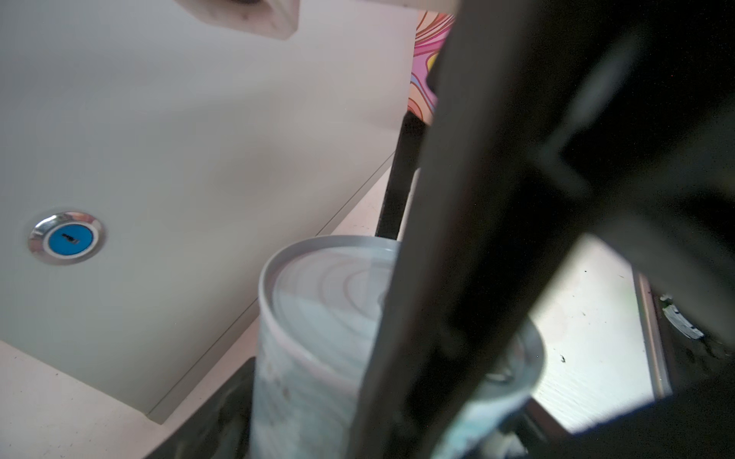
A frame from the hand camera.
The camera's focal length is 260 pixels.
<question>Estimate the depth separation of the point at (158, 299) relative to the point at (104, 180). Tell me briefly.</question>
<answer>Estimated 46 mm.</answer>
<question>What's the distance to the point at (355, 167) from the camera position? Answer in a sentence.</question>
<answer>That's 395 mm.</answer>
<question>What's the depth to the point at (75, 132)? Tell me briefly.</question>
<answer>Estimated at 122 mm.</answer>
